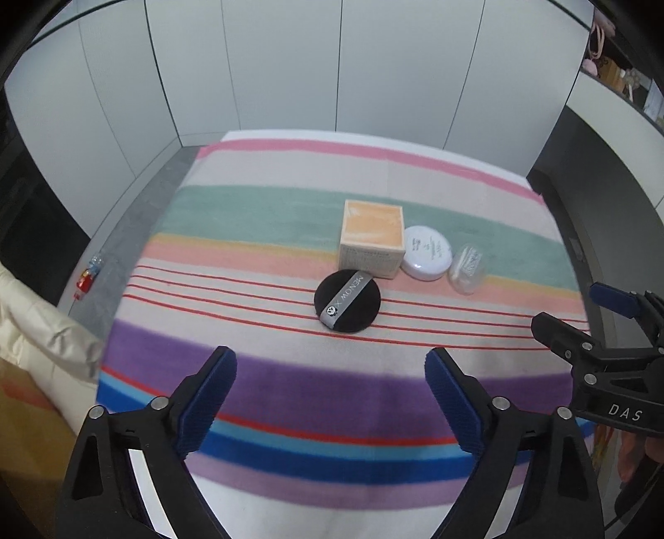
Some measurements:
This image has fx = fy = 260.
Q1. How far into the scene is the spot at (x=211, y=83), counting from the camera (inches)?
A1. about 31.7 in

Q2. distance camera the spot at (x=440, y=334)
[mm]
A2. about 202 mm

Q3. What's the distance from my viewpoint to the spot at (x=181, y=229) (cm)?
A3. about 24.9 cm

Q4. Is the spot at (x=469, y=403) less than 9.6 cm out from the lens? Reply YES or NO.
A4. YES

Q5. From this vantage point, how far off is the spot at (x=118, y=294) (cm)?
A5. about 70.1 cm

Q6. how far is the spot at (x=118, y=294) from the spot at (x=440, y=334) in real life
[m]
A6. about 1.011 m

